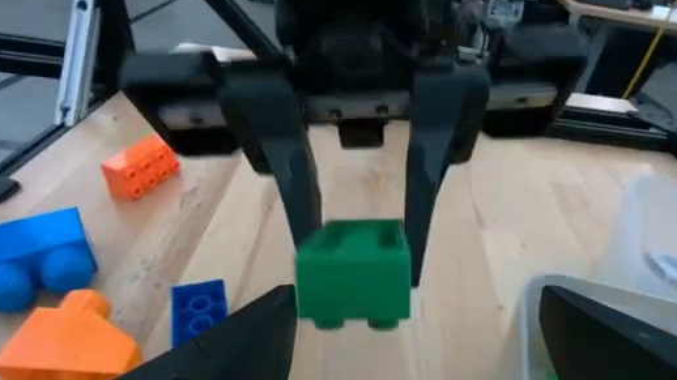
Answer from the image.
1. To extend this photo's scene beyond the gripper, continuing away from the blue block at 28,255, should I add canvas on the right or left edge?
right
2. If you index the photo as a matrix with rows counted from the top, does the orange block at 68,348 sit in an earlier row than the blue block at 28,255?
no
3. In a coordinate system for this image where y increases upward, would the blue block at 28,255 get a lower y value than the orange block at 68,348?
no
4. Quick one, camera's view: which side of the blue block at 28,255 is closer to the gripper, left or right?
right
